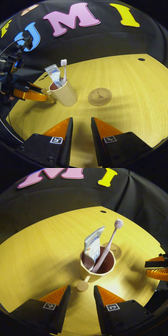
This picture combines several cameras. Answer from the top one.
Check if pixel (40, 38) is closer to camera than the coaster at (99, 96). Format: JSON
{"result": false}
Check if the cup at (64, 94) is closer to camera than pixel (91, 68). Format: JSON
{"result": true}
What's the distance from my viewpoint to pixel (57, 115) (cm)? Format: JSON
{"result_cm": 26.4}
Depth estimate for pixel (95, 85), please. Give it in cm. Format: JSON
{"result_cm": 34.7}
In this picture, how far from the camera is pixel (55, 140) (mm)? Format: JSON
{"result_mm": 57}
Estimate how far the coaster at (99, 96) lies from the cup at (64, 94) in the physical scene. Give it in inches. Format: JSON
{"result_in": 5.2}
